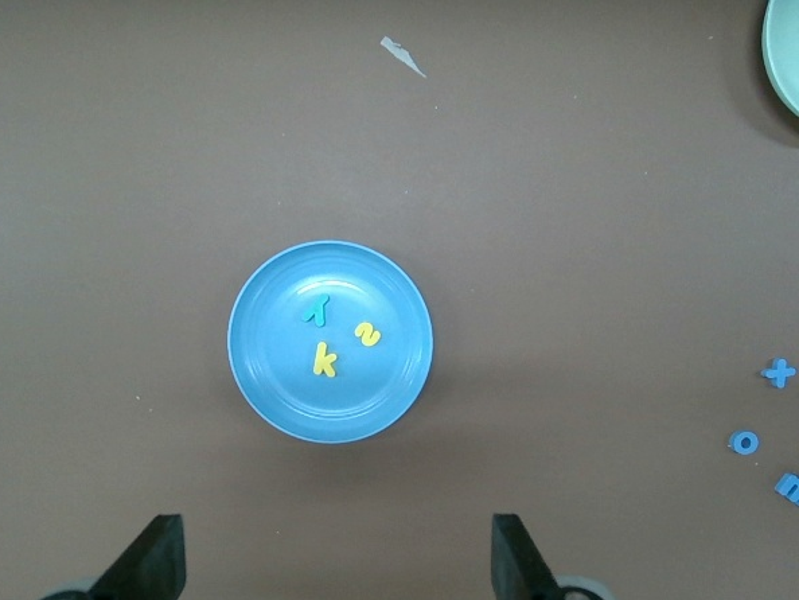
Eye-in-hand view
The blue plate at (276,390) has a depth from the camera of fifty-two centimetres.
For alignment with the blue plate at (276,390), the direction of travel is left.
